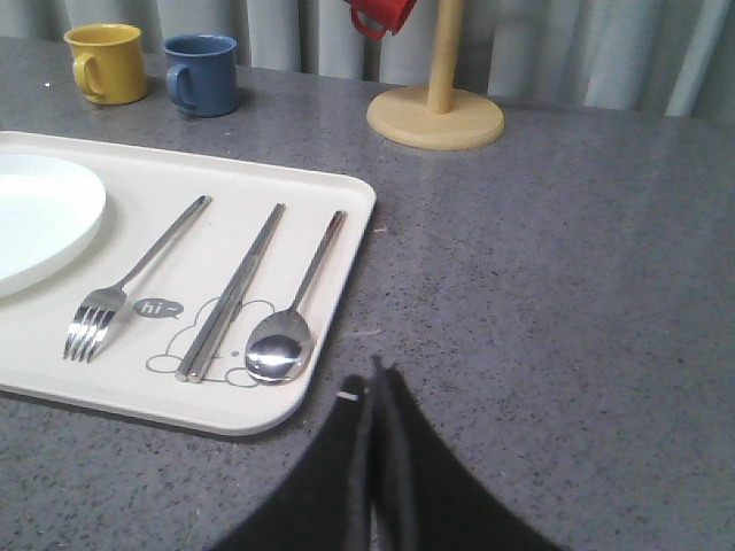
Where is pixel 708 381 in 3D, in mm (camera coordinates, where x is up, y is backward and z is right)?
(-69, -332, 200)

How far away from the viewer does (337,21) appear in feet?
2.308

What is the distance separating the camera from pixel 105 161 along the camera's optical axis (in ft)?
1.667

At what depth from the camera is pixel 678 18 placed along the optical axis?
0.612 meters

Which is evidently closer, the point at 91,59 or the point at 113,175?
the point at 113,175

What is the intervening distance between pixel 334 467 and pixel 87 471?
0.793 ft

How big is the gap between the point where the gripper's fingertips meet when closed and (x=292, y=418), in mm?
195

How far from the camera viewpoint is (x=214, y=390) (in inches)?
12.24

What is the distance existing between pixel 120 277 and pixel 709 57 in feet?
2.067

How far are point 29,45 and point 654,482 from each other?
0.857 metres

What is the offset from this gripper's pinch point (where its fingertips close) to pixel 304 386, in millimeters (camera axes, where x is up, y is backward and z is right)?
(-34, -183, -34)

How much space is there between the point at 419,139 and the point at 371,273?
0.214 meters

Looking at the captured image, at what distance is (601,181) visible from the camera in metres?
0.523

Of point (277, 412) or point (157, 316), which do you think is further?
point (157, 316)

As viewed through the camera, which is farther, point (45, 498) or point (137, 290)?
point (137, 290)

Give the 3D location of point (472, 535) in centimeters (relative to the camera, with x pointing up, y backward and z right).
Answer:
(-3.0, -6.3, 1.2)

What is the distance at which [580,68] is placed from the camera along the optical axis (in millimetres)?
663

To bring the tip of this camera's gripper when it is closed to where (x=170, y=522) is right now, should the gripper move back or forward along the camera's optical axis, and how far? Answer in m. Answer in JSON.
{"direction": "forward", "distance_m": 0.137}

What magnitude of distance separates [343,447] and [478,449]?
0.224 m

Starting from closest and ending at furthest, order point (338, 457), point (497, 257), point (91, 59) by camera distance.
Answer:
point (338, 457) < point (497, 257) < point (91, 59)

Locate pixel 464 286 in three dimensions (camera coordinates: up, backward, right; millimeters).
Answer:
(-17, -393, 70)

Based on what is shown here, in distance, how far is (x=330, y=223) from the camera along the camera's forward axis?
0.441 meters

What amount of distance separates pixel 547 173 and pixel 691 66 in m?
0.246

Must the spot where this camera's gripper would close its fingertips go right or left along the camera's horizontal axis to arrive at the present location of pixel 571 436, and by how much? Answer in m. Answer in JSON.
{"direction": "right", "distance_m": 0.105}

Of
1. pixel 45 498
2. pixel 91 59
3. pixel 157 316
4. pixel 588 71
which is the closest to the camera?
pixel 45 498

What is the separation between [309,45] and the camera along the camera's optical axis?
0.730m

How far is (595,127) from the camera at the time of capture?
24.50 inches
